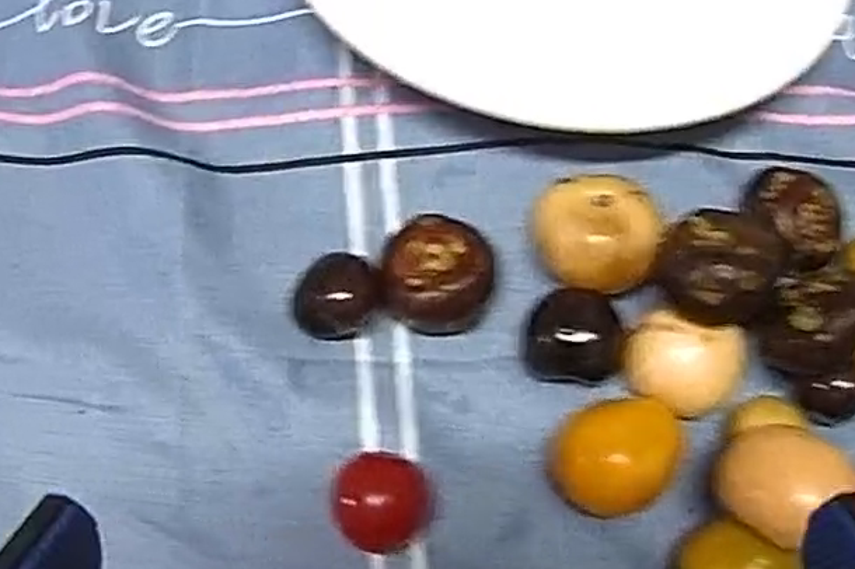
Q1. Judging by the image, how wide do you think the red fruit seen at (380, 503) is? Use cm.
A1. The red fruit seen at (380, 503) measures 3 cm across.

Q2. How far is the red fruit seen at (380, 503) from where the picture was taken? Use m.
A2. The range from the camera to the red fruit seen at (380, 503) is 0.26 m.

